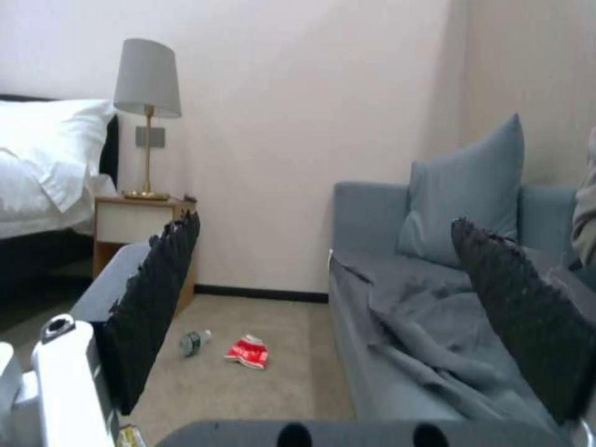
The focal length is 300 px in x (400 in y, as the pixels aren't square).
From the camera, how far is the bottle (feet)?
4.0 ft
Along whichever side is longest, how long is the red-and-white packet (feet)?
0.5 ft
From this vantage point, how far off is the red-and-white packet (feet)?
4.0 ft
